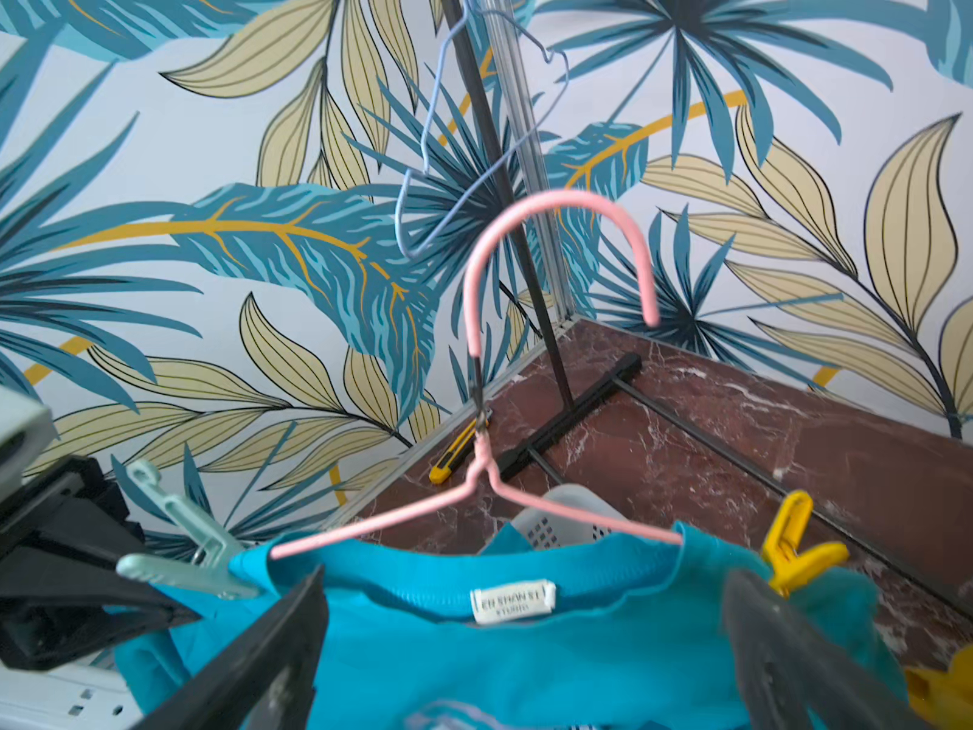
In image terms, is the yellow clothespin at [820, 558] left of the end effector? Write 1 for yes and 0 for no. 0
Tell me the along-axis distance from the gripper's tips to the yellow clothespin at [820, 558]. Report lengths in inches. 2.4 inches
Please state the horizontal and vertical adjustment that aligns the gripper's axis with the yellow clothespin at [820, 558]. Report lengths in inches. right: 5.0 inches, then down: 2.5 inches
